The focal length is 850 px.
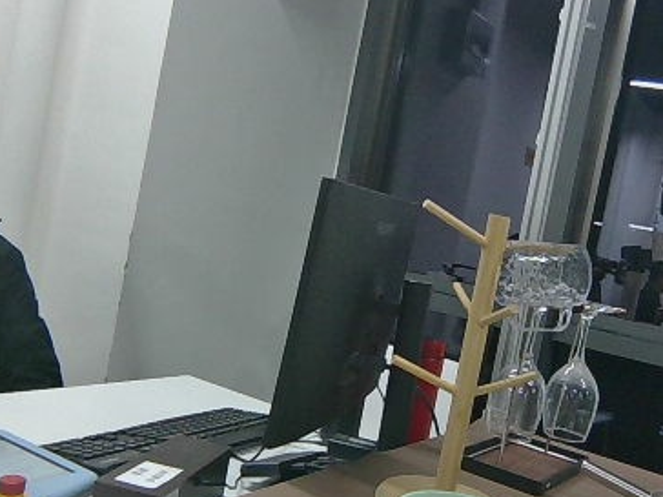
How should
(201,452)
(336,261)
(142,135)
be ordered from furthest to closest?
(142,135) > (201,452) > (336,261)

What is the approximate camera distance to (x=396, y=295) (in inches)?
53.01

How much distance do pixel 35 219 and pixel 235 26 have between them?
2.720 feet

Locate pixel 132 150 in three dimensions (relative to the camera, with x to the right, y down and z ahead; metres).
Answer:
(-0.556, -0.275, 2.440)

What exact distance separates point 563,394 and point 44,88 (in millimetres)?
1910

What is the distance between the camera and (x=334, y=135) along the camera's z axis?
3198 millimetres

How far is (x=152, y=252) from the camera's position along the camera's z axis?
252.1cm

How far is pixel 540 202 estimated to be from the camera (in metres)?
1.411

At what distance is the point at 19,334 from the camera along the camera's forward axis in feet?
5.670

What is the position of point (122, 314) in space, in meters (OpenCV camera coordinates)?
(-0.591, 0.188, 2.472)

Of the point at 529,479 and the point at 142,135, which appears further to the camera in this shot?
the point at 142,135

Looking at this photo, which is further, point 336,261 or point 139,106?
point 139,106

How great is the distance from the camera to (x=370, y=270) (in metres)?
1.182

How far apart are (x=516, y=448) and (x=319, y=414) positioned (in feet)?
1.075

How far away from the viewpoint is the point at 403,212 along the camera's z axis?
131.5cm

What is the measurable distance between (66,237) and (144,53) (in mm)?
581

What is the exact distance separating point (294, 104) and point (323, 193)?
2033mm

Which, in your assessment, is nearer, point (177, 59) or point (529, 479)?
point (529, 479)

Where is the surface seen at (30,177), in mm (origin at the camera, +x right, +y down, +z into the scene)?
(-881, -208, 2578)

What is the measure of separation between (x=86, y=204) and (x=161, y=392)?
3.299 feet

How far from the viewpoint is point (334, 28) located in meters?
3.056

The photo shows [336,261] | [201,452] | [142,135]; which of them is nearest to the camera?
[336,261]

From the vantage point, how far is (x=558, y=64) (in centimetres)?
141.0
